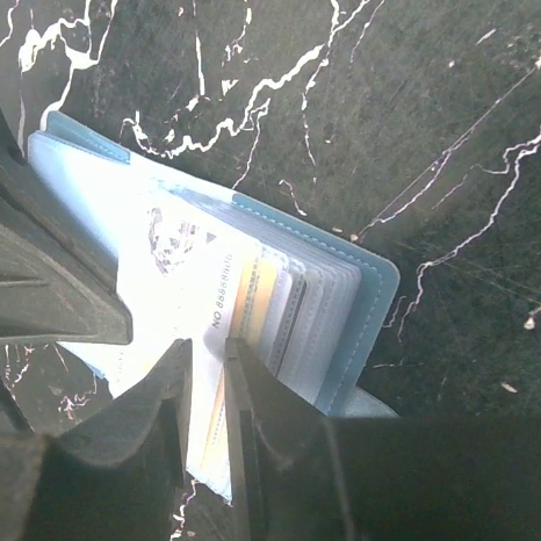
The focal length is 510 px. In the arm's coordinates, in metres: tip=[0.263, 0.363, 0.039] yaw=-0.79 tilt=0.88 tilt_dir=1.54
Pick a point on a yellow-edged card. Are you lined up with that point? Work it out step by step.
Yellow-edged card: at (251, 296)
Going straight down, the gripper lands at: (261, 322)
Error right in the image ≈ 0.010 m
Error up in the image ≈ 0.016 m
Image right, in the arm's axes = (cos(yaw), sin(yaw)) = (cos(-0.79), sin(-0.79)) = (0.704, -0.710)
Image up, in the arm's axes = (-sin(yaw), cos(yaw)) = (0.710, 0.704)
Move = error right * image right + error up * image up = 0.010 * (0.704, -0.710) + 0.016 * (0.710, 0.704) = (0.018, 0.004) m
Target = tip + move = (0.263, 0.363) + (0.018, 0.004) = (0.281, 0.367) m
Length of the move = sqrt(0.018^2 + 0.004^2) = 0.018 m
Lined up (within 0.02 m)? 0.018 < 0.02, so yes
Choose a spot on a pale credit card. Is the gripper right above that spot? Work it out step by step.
Pale credit card: at (187, 266)
Going straight down, the gripper lands at: (261, 322)
Error right in the image ≈ -0.015 m
Error up in the image ≈ 0.020 m
Image right, in the arm's axes = (cos(yaw), sin(yaw)) = (cos(-0.79), sin(-0.79)) = (0.704, -0.710)
Image up, in the arm's axes = (-sin(yaw), cos(yaw)) = (0.710, 0.704)
Move = error right * image right + error up * image up = -0.015 * (0.704, -0.710) + 0.020 * (0.710, 0.704) = (0.004, 0.025) m
Target = tip + move = (0.263, 0.363) + (0.004, 0.025) = (0.267, 0.388) m
Length of the move = sqrt(0.004^2 + 0.025^2) = 0.025 m
Lined up (within 0.02 m)? 0.025 >= 0.02, so no
